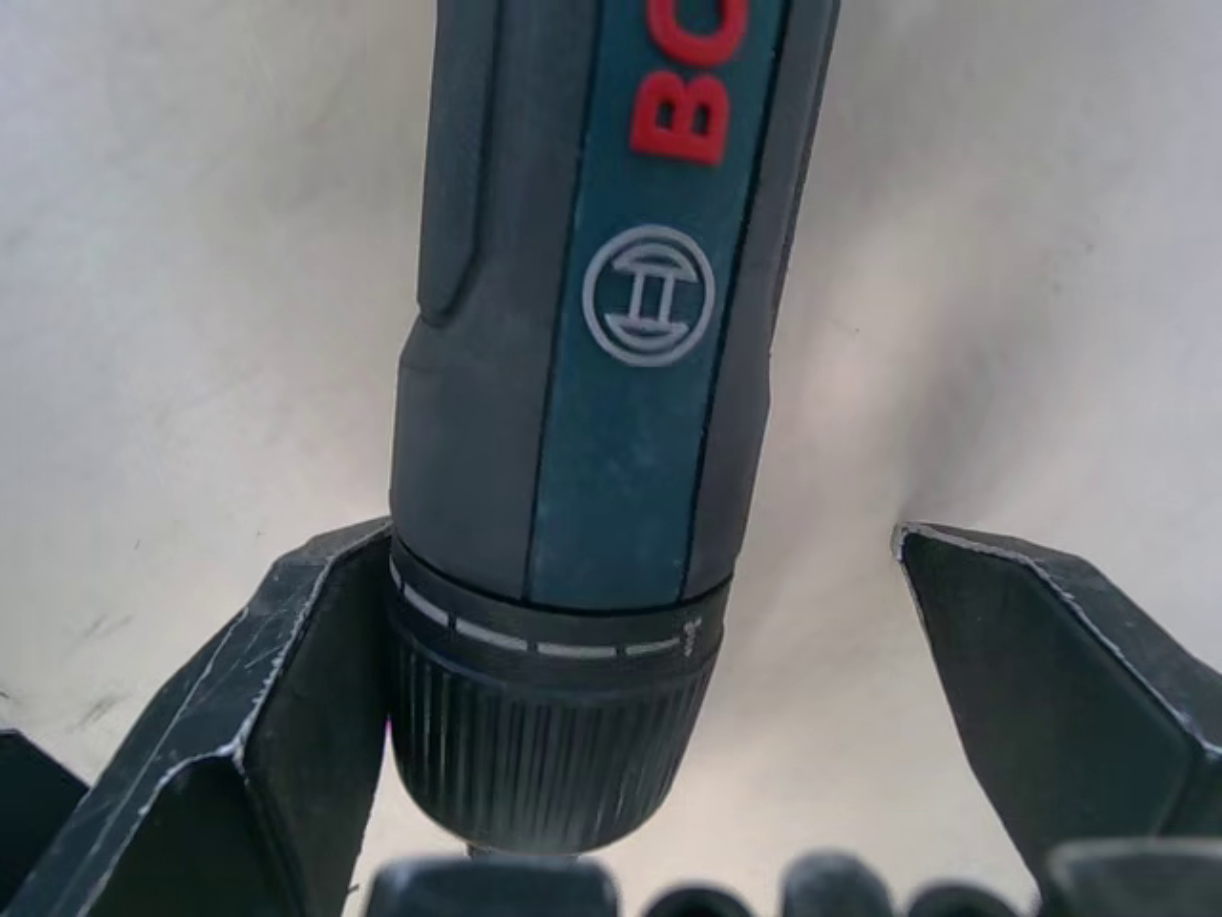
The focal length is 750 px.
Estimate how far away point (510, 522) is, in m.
0.07
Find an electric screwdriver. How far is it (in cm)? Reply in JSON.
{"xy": [621, 142], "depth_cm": 6.0}
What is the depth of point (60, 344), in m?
0.10
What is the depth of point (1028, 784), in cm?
7.7
